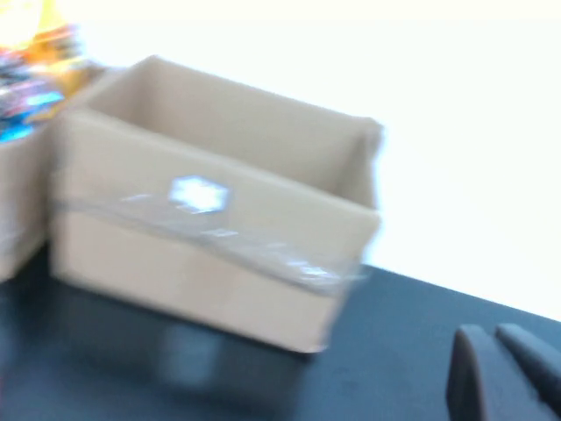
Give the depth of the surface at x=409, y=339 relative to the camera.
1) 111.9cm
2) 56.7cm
2
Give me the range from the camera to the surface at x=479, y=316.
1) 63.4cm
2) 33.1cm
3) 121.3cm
1
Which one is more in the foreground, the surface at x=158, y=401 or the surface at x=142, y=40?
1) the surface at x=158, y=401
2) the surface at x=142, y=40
1
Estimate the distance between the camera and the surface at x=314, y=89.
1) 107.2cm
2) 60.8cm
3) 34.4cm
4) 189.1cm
2
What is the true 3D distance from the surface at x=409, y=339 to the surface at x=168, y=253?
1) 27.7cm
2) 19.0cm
1
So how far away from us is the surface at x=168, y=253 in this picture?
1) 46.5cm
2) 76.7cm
1
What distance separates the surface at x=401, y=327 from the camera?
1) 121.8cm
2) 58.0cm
2
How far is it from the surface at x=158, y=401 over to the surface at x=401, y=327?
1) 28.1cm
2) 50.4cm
1
